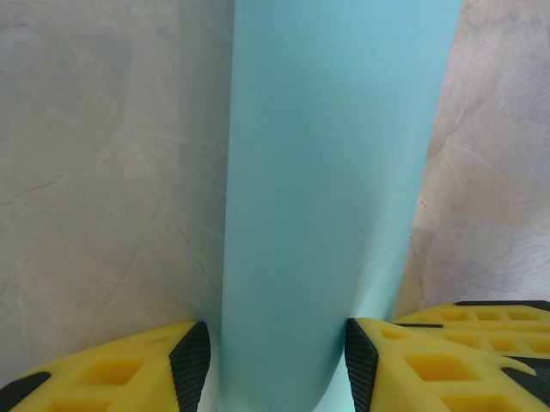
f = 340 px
Looking at this photo, is the paper near 331,171 or point 430,216 farther from where the picture was taken? Answer: point 430,216
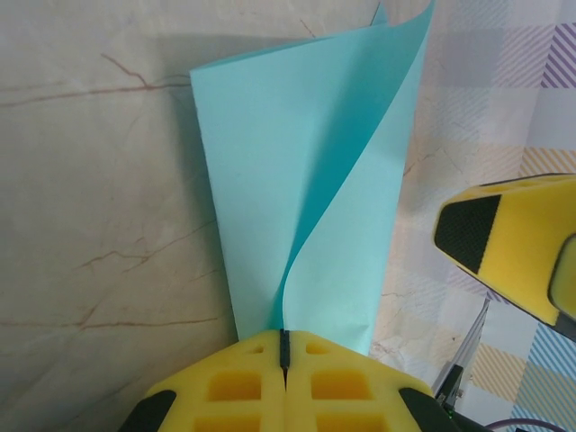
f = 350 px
Looking at this photo, is point 524,75 or the paper near 306,171 farther from where the picture was taken? Answer: point 524,75
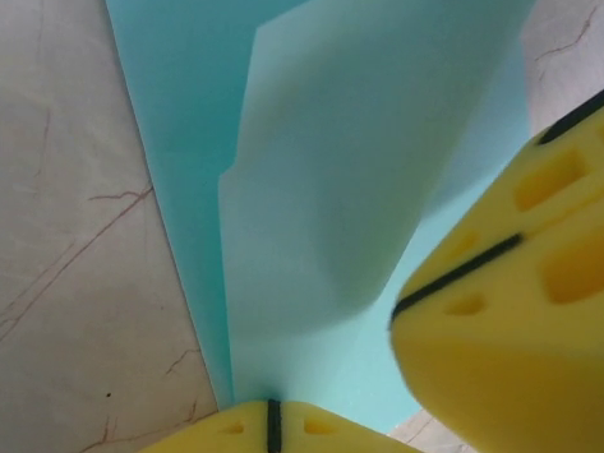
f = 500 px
Looking at this photo, is the paper near 178,86 or point 418,118 farther from where the picture was taken? Answer: point 418,118
